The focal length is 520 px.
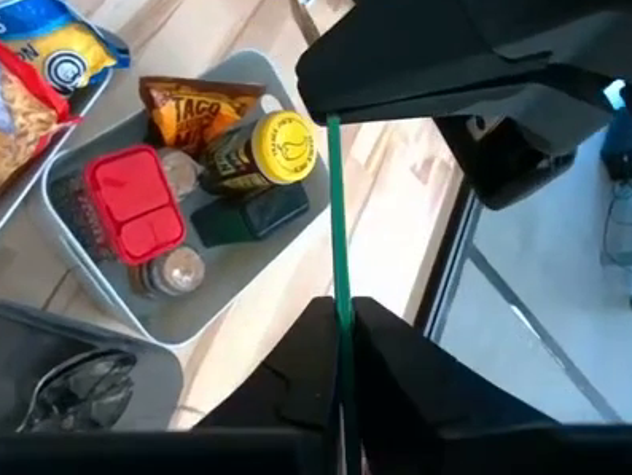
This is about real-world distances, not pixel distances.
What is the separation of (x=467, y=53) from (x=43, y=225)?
0.301m

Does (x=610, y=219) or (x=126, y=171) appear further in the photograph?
(x=610, y=219)

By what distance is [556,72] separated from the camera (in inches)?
4.87

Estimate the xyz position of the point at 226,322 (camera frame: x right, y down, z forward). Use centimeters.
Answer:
(-7.6, 7.2, 44.1)

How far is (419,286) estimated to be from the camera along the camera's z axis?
0.622m

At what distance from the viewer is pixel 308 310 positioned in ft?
0.324

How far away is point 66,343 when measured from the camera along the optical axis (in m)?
0.352

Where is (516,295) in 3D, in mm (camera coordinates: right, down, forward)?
(944, 274, 2464)

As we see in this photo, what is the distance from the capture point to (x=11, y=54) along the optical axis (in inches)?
9.93

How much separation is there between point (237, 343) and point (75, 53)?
0.263m

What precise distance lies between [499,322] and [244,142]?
2288 mm

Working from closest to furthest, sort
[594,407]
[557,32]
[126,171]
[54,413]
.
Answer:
[557,32] → [126,171] → [54,413] → [594,407]

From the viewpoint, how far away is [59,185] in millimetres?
305

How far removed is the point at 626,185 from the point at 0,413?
3.700 meters

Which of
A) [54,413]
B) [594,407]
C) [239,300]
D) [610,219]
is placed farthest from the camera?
[610,219]

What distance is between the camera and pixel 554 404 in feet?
8.800

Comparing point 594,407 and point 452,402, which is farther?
point 594,407

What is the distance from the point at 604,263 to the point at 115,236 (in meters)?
3.387

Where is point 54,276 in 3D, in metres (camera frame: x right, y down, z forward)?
(-0.179, 0.027, 0.351)

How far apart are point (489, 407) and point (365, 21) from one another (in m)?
0.078

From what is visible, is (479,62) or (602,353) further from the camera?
(602,353)

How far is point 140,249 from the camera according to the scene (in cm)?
30.6

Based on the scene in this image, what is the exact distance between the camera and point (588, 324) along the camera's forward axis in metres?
2.932
